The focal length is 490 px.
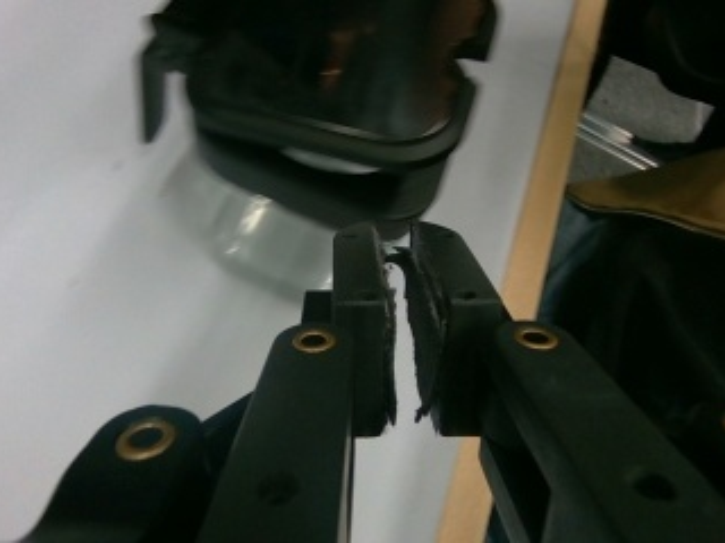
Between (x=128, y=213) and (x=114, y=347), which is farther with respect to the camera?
(x=128, y=213)

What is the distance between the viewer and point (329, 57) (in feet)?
0.436

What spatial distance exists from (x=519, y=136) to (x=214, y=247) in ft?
0.590

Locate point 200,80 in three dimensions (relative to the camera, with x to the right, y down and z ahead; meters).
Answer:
(-0.042, -0.049, 0.126)

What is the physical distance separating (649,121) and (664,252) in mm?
1581

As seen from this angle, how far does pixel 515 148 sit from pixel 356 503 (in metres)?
0.200

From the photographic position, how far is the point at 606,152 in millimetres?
1478

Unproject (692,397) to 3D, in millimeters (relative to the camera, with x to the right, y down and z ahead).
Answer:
(157, 60, 234)

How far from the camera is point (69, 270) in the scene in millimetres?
185

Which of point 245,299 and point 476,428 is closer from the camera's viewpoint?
point 476,428

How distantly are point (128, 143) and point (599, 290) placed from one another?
261 mm

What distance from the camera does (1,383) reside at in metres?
0.164

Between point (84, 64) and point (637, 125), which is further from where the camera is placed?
point (637, 125)

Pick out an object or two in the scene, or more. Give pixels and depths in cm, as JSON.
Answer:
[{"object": "lid", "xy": [331, 102], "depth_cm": 12.5}]

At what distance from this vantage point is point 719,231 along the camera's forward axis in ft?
0.894

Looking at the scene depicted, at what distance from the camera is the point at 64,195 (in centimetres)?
19.5

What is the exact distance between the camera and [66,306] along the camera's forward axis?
0.589 ft

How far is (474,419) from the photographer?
8.6 centimetres
